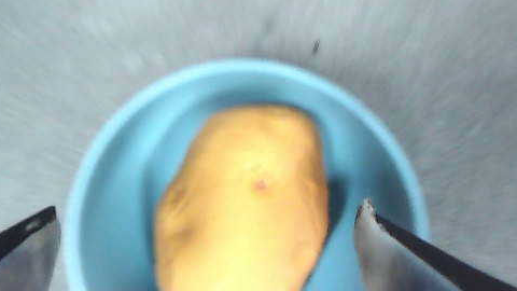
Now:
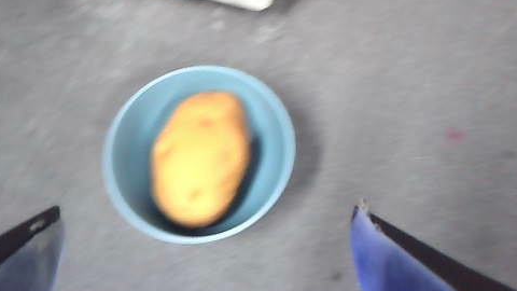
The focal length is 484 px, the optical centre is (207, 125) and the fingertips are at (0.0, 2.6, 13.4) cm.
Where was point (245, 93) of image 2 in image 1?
[318, 105]
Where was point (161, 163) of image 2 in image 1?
[172, 250]
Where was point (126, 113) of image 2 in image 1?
[105, 147]
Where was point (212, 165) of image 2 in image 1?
[271, 271]
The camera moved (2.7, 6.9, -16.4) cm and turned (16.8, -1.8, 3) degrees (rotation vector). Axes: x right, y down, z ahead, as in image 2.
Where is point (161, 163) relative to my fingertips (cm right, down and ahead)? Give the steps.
Match in image 1: (172, 250)
Lens distortion: small
With the camera's turn undone = (172, 250) rotated by (-16.8, 1.8, -3) degrees = (195, 420)
Shift in y = 420 - 163 = 257 px
Pixels from centre = 420 - 125 = 295 px
Depth = (focal length · move down - pixels from centre · move ahead) / shift = (484 · 6.9 - 295 · (-16.4)) / 257 = (3339.6 - (-4838)) / 257 = 8177.6 / 257 = 31.8 cm
Right of the camera = (x - centre x) · depth / focal length = (161 - 207) · 31.8 / 484 = -3.0 cm
Down from the camera = (y - centre y) · depth / focal length = (163 - 125) · 31.8 / 484 = 2.5 cm
Offset = (right, down, depth) - fingertips = (-3.0, 2.5, 31.8) - (0.0, 2.6, 13.4) = (-3.0, -0.1, 18.4) cm
Between the fingers? no
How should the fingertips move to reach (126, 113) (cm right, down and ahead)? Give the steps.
Match in image 1: (105, 147)
Lens distortion: small
With the camera's turn undone = (105, 147) rotated by (-16.8, 1.8, -3) degrees = (120, 300)
Shift in y = 300 - 113 = 187 px
Pixels from centre = 300 - 125 = 175 px
Depth = (focal length · move down - pixels from centre · move ahead) / shift = (484 · 6.9 - 175 · (-16.4)) / 187 = (3339.6 - (-2870)) / 187 = 6209.6 / 187 = 33.2 cm
Right of the camera = (x - centre x) · depth / focal length = (126 - 207) · 33.2 / 484 = -5.6 cm
Down from the camera = (y - centre y) · depth / focal length = (113 - 125) · 33.2 / 484 = -0.8 cm
Offset = (right, down, depth) - fingertips = (-5.6, -0.8, 33.2) - (0.0, 2.6, 13.4) = (-5.6, -3.4, 19.8) cm
Between the fingers? no
